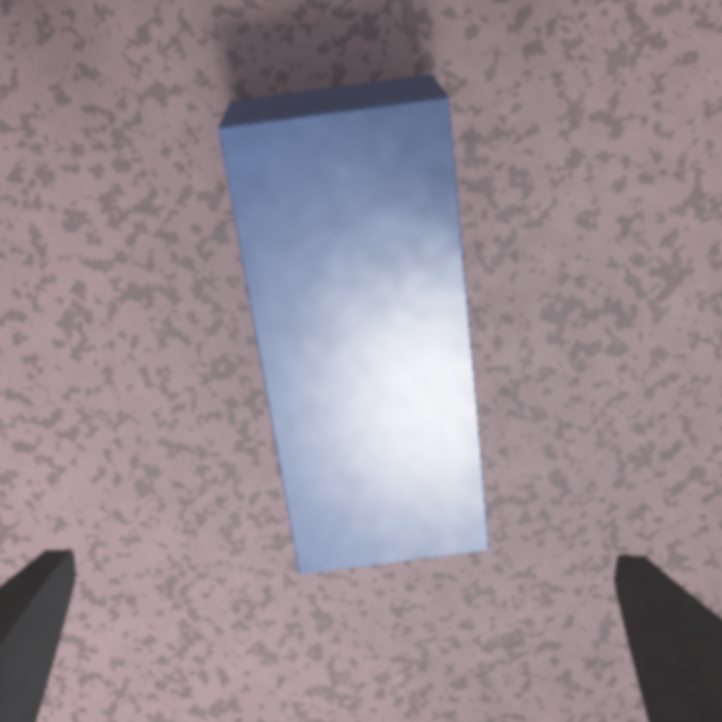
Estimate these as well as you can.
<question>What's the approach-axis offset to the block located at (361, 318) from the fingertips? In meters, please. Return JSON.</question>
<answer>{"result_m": 0.062}</answer>
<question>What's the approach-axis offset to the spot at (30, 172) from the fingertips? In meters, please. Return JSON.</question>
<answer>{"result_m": 0.087}</answer>
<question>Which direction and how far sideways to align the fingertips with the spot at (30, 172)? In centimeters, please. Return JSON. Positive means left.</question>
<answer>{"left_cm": 6.3}</answer>
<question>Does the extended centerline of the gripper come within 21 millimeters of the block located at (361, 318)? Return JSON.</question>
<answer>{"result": true}</answer>
